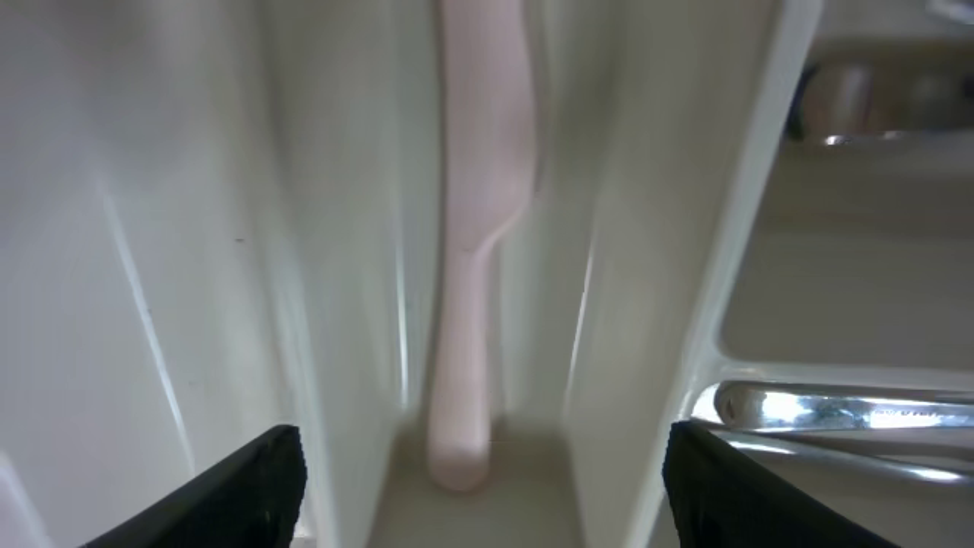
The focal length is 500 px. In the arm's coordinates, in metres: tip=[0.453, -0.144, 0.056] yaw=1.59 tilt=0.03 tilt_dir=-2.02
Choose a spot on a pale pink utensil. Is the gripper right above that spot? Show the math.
Pale pink utensil: pixel (492, 145)
Where the gripper would land: (490, 306)
Offset right in the image ≈ 0.000 m
Offset up in the image ≈ 0.047 m
Image right, in the arm's axes = (cos(yaw), sin(yaw)) = (cos(1.59), sin(1.59)) = (-0.019, 1.000)
Image up, in the arm's axes = (-sin(yaw), cos(yaw)) = (-1.000, -0.019)
Move = offset right * image right + offset up * image up = 0.000 * (-0.019, 1.000) + 0.047 * (-1.000, -0.019) = (-0.047, -0.001) m
Target = tip + move = (0.453, -0.144) + (-0.047, -0.001) = (0.406, -0.145) m
Length of the move = sqrt((-0.047)^2 + (-0.001)^2) = 0.047 m
Lined up (within 0.02 m)? 0.047 >= 0.02, so no
